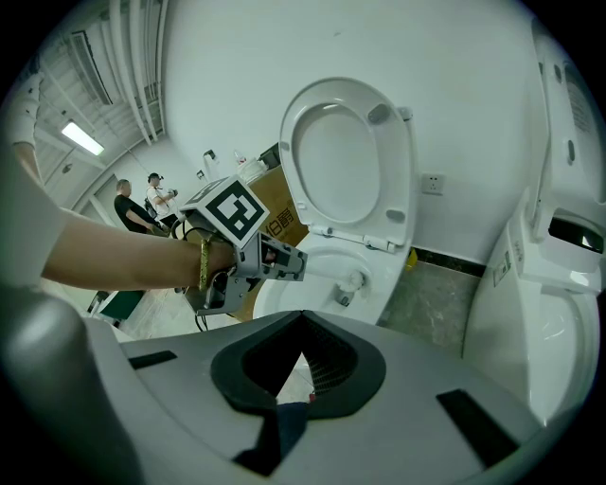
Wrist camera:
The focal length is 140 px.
- Compared with the point at (320, 368), is the point at (294, 144) closer to the camera?
= No
- Compared with the point at (224, 333), is the point at (377, 266) closer to the camera?
= No
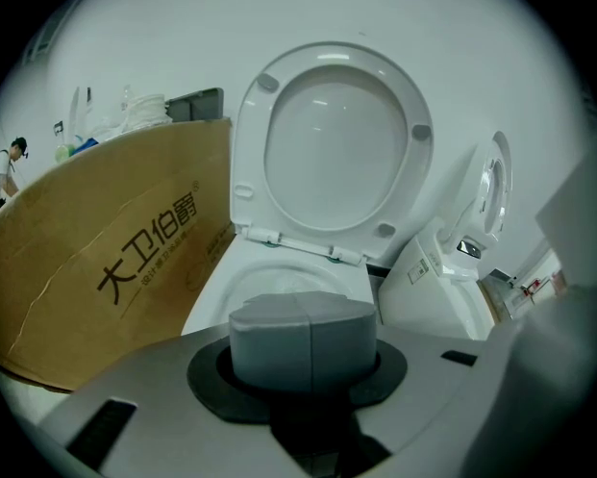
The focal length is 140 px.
- Compared with the point at (261, 128), is the point at (276, 279) closer to the camera?
= No
- Compared with the point at (218, 132), is the point at (316, 138) closer to the camera?
= Yes
